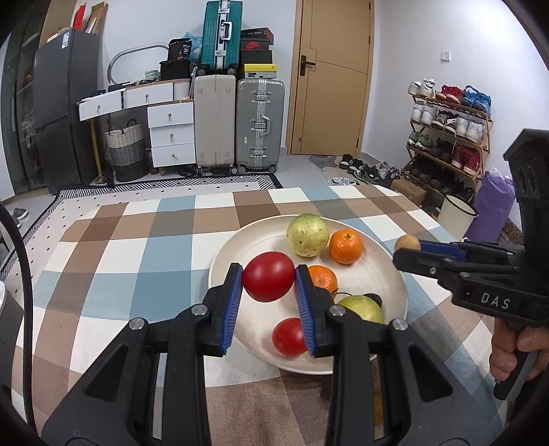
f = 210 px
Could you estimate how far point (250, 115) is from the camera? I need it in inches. 53.9 inches.
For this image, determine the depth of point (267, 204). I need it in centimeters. 34.5 centimeters.
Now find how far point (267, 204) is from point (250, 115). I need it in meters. 1.241 meters.
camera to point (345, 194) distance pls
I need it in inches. 15.7 inches.
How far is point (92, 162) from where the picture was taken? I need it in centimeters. 130.6 centimeters.
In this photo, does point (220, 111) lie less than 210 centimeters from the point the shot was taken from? Yes.
